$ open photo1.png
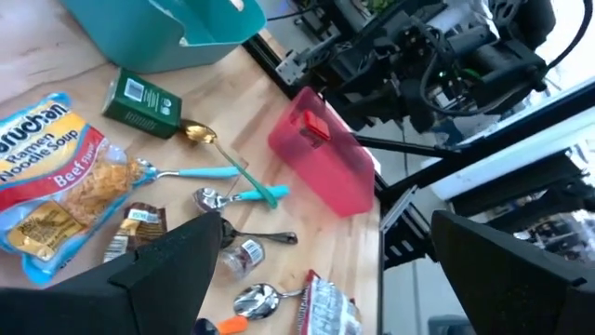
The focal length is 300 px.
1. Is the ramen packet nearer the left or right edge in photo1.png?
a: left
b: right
a
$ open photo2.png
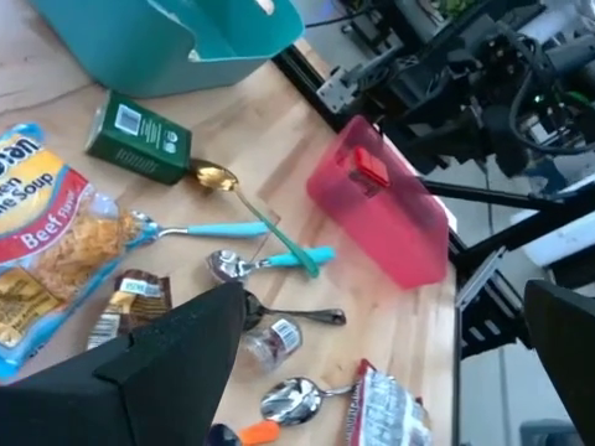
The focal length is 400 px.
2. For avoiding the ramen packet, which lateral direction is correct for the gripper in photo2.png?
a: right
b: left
a
